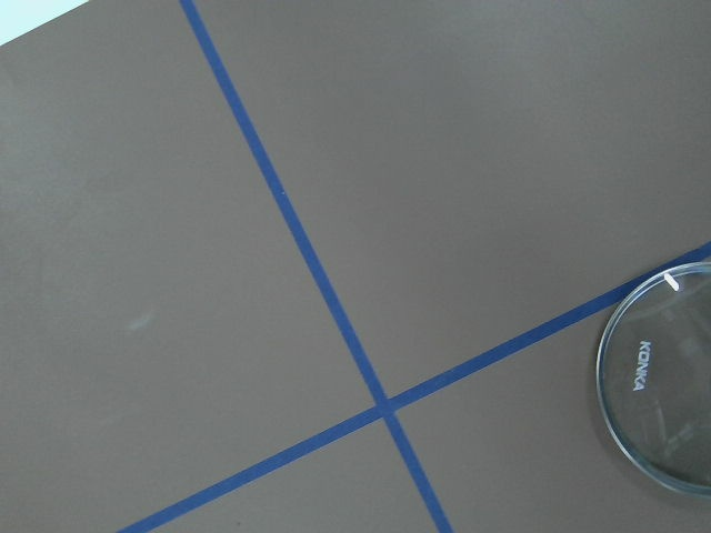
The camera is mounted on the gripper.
| depth reading for the surface at (556, 424) | 38.9 centimetres |
| Euclidean distance the surface at (71, 363) to the surface at (387, 134) | 30.8 centimetres |
| the surface at (596, 307) depth | 39.3 centimetres |
| the surface at (387, 134) camera range | 40.7 centimetres |
| the surface at (71, 363) camera depth | 40.7 centimetres |
| 3D dist the surface at (592, 91) to the surface at (7, 87) | 47.3 centimetres |
| camera depth of the surface at (7, 87) | 42.2 centimetres |
